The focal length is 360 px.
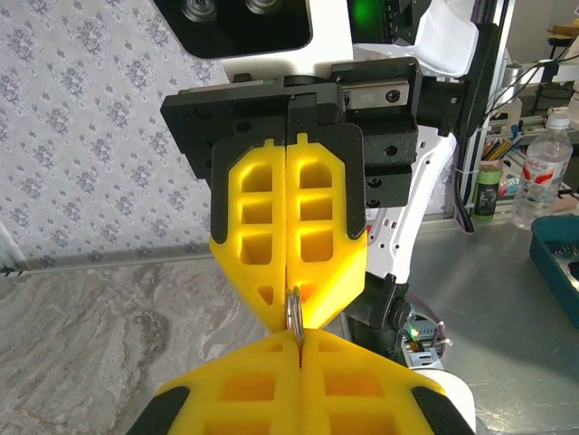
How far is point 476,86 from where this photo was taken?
400mm

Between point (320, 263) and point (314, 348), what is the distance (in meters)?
0.03

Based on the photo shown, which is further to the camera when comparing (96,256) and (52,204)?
(96,256)

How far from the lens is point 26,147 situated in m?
0.68

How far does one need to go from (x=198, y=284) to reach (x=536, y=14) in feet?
11.77

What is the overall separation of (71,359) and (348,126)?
0.63 meters

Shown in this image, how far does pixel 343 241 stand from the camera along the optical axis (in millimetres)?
109

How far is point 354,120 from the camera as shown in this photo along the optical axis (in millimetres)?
150

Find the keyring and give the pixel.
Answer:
[294,317]

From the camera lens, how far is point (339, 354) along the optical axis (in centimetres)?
7.6

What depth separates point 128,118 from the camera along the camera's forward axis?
66.0cm

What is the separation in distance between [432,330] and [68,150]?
29.09 inches

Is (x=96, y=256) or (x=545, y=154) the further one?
(x=96, y=256)

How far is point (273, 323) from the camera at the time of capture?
0.344ft

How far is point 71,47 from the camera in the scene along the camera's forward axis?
589 millimetres

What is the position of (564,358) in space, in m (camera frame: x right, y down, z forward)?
(0.376, 0.194, 0.487)

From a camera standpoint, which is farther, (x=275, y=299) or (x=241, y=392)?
(x=275, y=299)

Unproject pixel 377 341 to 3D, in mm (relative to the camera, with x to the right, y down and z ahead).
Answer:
(115, 168, 485)
